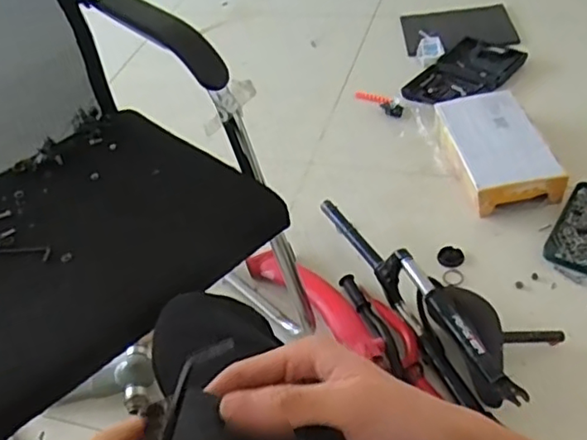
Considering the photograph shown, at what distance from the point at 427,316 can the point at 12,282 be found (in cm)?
72.5

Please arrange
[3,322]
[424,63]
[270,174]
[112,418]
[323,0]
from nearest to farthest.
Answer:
[3,322], [112,418], [270,174], [424,63], [323,0]

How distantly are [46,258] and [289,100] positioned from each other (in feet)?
3.417

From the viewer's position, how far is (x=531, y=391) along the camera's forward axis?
1061 mm

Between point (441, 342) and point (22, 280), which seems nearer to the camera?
point (22, 280)

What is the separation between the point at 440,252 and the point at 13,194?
2.783 feet

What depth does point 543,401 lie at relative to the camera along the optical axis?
3.459ft

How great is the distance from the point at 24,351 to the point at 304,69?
131.1cm

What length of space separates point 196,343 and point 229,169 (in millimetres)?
337

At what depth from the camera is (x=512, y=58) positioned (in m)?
1.650

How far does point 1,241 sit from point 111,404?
16.83 inches

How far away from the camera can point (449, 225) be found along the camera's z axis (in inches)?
53.54

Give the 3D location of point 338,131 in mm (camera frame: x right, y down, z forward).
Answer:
(119, -237, 1636)

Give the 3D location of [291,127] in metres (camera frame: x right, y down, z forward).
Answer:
(-0.007, -0.249, 1.661)

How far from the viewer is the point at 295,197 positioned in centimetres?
149.8

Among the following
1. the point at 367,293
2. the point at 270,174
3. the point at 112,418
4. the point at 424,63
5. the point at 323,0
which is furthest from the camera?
the point at 323,0

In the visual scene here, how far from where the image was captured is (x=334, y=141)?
1.617 m

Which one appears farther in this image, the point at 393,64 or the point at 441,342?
the point at 393,64

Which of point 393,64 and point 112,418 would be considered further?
point 393,64

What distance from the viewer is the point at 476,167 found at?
135.1cm

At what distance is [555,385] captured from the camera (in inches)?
42.04

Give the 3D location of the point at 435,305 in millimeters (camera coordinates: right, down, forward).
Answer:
(245, 149, 1066)

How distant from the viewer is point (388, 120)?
63.83 inches
